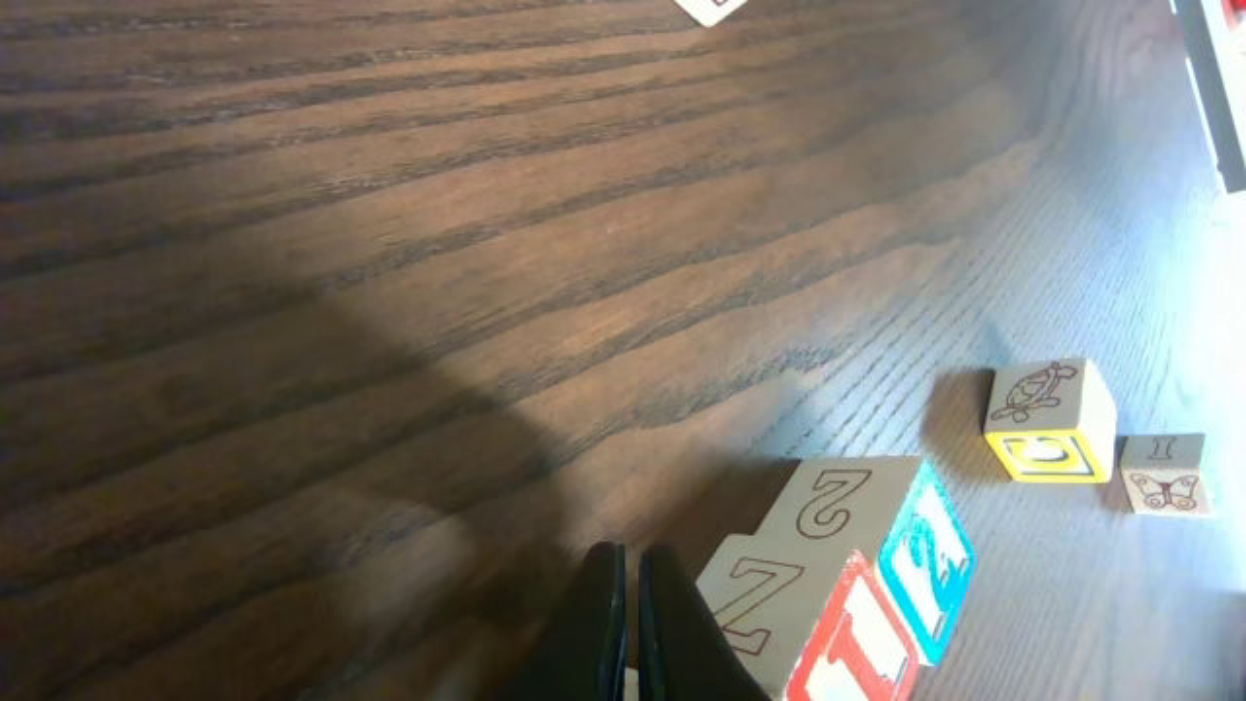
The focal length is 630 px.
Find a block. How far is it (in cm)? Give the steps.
Position in the image: (1048, 429)
Edge pixels: (986, 420), (1114, 420)
Apparent size = 1114 - 986 = 128 px
Actual size ≈ 4.1 cm
Distance = focal length · actual size / apparent size = 630 · 4.1 / 128 = 20.2 cm
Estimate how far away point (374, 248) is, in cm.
9.6
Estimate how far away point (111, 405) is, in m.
0.073
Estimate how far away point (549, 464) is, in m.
0.109
